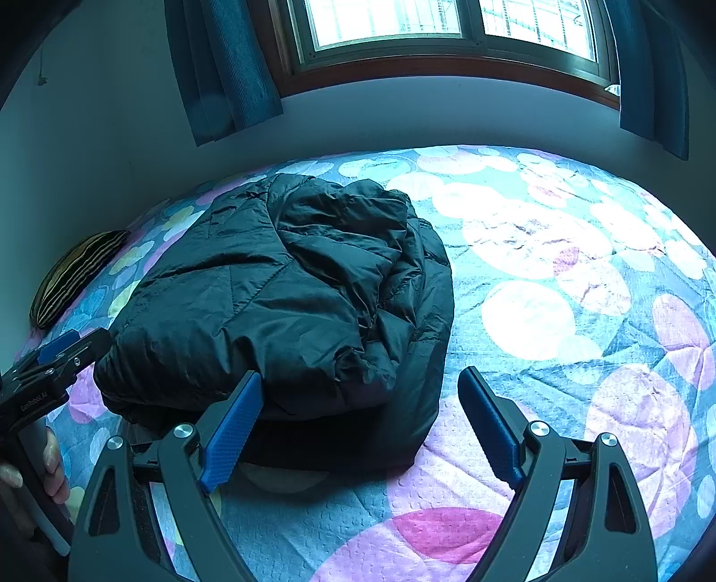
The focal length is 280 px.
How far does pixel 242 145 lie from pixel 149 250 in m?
0.536

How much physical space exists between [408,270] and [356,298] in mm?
64

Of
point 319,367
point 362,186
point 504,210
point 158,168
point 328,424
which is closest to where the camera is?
point 319,367

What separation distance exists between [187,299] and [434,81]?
2.833 ft

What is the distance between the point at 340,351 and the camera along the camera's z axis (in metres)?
0.133

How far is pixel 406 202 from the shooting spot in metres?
0.288

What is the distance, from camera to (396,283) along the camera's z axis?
21.6cm

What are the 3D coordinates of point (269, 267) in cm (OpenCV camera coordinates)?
(-6.9, -2.6, 19.5)

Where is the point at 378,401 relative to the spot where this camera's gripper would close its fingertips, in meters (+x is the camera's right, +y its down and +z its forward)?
(0.007, 0.017, 0.011)

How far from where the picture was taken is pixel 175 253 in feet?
0.758

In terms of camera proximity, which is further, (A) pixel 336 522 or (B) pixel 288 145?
(B) pixel 288 145

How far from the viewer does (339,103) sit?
27.23 inches

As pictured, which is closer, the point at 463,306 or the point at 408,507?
the point at 408,507

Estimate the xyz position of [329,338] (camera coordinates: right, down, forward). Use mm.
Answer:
(-18, 19, 142)

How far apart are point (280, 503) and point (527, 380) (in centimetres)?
21.4

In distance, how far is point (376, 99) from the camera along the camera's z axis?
670 millimetres

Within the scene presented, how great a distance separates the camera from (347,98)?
0.678 meters

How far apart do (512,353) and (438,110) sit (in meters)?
0.782

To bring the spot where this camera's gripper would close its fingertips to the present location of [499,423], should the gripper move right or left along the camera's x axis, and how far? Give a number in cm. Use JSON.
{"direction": "right", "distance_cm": 4.3}

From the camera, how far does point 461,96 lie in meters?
0.622

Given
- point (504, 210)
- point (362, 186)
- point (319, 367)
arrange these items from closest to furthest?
point (319, 367) < point (362, 186) < point (504, 210)

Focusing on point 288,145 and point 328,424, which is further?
point 288,145

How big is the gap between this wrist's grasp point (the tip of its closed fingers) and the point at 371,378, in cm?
0.3

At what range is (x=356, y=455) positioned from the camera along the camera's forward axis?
15.6 cm

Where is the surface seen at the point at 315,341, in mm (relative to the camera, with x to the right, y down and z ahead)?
(-24, 20, 139)

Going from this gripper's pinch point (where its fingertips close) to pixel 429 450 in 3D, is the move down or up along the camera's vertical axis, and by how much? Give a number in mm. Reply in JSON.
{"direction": "down", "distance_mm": 66}

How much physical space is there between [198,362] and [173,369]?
0.066 ft
